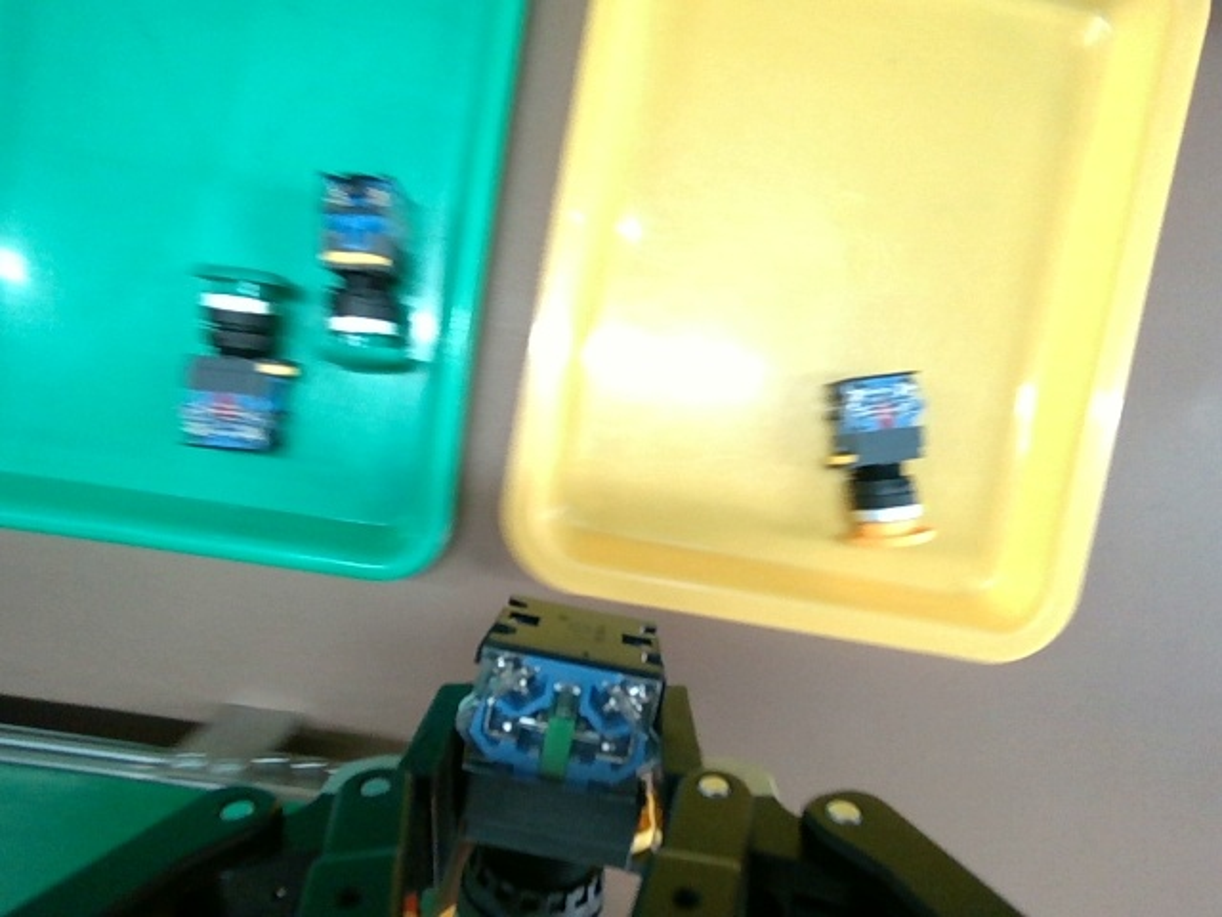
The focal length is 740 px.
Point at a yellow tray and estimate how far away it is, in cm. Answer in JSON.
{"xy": [816, 191], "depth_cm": 34.8}
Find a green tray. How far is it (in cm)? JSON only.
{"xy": [172, 132], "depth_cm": 33.4}
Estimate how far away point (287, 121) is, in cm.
33.6
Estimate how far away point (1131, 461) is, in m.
0.365
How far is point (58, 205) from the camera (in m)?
0.333
